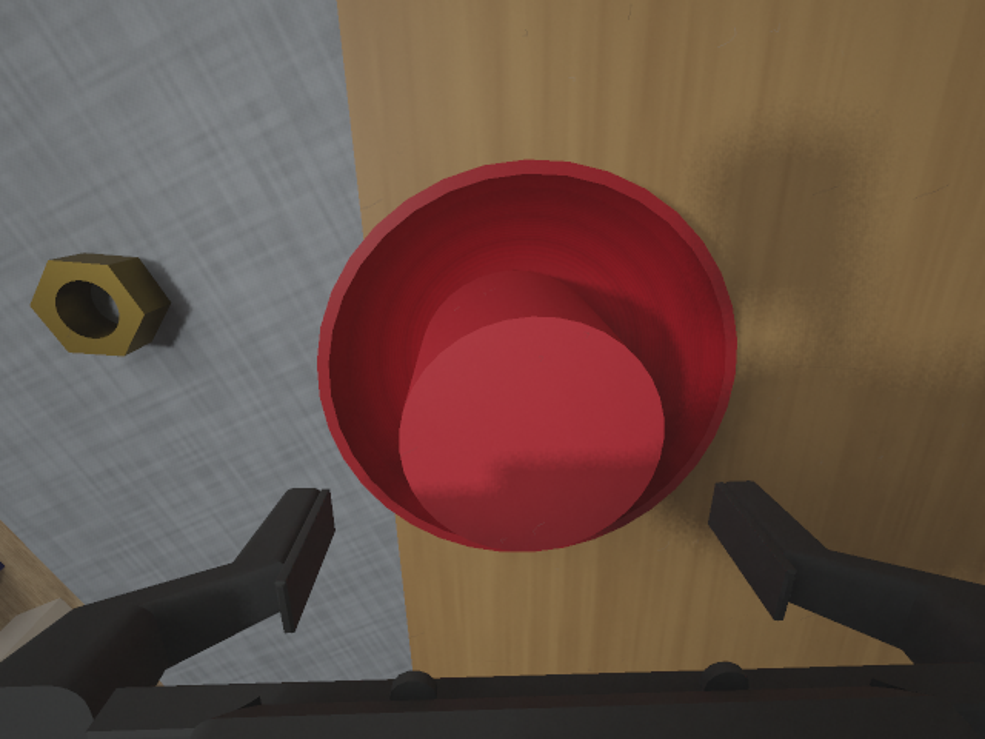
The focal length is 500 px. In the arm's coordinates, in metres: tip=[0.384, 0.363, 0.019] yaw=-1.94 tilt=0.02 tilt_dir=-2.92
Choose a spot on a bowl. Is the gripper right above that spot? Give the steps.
Bowl: at (551, 239)
Spot straight below the gripper: (521, 489)
Offset right in the picture ≈ 0.012 m
Offset up in the picture ≈ 0.049 m
Picture right, in the arm's axes = (cos(yaw), sin(yaw)) = (cos(-1.94), sin(-1.94)) = (-0.361, -0.933)
Picture up, in the arm's axes = (-sin(yaw), cos(yaw)) = (0.933, -0.361)
Move = offset right × picture right + offset up × picture up = 0.012 × (-0.361, -0.933) + 0.049 × (0.933, -0.361) = (0.041, -0.029) m
Target = tip + move = (0.384, 0.363) + (0.041, -0.029) = (0.425, 0.334) m
Distance to move = √(0.041² + (-0.029)²) = 0.050 m
Lined up (within 0.02 m)? 0.050 ≥ 0.02, so no
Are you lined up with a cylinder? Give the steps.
Cylinder: at (527, 416)
Spot straight below the gripper: (521, 489)
Offset right in the picture ≈ 0.001 m
Offset up in the picture ≈ 0.019 m
Picture right, in the arm's axes = (cos(yaw), sin(yaw)) = (cos(-1.94), sin(-1.94)) = (-0.361, -0.933)
Picture up, in the arm's axes = (-sin(yaw), cos(yaw)) = (0.933, -0.361)
Move = offset right × picture right + offset up × picture up = 0.001 × (-0.361, -0.933) + 0.019 × (0.933, -0.361) = (0.017, -0.008) m
Target = tip + move = (0.384, 0.363) + (0.017, -0.008) = (0.401, 0.355) m
Distance to move = √(0.017² + (-0.008)²) = 0.019 m
Lined up (within 0.02 m)? 0.019 < 0.02, so yes
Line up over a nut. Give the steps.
Nut: at (80, 311)
Spot straight below the gripper: (521, 489)
Offset right in the picture ≈ -0.123 m
Offset up in the picture ≈ 0.029 m
Picture right, in the arm's axes = (cos(yaw), sin(yaw)) = (cos(-1.94), sin(-1.94)) = (-0.361, -0.933)
Picture up, in the arm's axes = (-sin(yaw), cos(yaw)) = (0.933, -0.361)
Move = offset right × picture right + offset up × picture up = -0.123 × (-0.361, -0.933) + 0.029 × (0.933, -0.361) = (0.071, 0.104) m
Target = tip + move = (0.384, 0.363) + (0.071, 0.104) = (0.455, 0.467) m
Distance to move = √(0.071² + 0.104²) = 0.126 m
Lined up before the move (within 0.02 m)? 0.126 ≥ 0.02, so no
